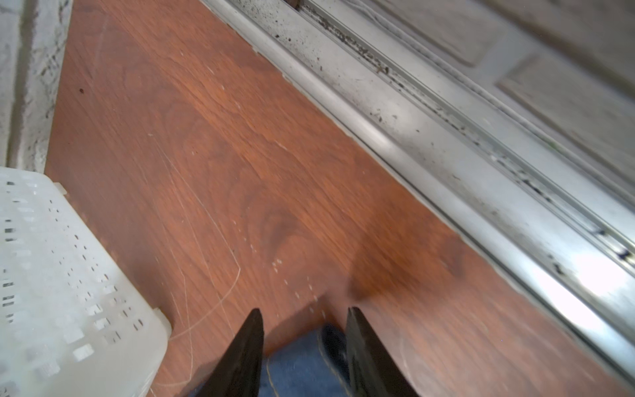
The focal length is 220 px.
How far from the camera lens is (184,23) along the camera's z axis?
0.406ft

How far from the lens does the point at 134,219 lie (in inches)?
6.55

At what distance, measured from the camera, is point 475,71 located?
10.2cm

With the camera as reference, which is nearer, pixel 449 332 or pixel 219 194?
pixel 449 332

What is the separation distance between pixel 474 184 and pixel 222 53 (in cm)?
15.0

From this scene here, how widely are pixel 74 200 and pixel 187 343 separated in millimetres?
160

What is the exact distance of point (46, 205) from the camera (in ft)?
0.56

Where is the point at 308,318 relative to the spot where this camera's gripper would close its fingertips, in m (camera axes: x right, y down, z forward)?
(0.003, 0.010, 0.020)

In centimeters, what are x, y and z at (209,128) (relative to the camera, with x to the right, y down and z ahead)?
(-5.4, -3.5, 12.6)

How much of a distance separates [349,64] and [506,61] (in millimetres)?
80

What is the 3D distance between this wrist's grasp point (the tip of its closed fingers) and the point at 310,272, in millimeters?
22

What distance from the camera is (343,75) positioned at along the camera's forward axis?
141mm

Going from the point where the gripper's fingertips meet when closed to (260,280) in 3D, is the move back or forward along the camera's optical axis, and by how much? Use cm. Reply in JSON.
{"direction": "forward", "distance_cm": 3.0}

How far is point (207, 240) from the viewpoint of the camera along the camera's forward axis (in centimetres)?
13.7

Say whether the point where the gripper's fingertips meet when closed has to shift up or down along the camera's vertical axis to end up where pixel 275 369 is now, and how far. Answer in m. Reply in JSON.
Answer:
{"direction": "down", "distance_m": 0.034}

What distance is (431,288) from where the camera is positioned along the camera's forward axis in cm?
8.9

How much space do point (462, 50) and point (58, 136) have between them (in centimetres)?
30.5

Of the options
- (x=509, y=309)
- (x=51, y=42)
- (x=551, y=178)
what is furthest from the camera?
(x=51, y=42)

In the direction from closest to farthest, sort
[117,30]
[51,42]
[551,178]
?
1. [551,178]
2. [117,30]
3. [51,42]

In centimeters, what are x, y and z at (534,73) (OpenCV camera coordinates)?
(7.9, -3.9, 7.6)

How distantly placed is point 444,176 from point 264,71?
0.11 m

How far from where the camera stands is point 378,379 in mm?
61

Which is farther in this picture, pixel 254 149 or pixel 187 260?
pixel 187 260

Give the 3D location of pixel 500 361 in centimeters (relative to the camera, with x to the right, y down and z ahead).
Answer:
(7.3, 5.8, 8.3)

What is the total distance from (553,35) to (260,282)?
14.1cm

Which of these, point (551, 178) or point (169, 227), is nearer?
point (551, 178)

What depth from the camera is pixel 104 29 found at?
153 mm
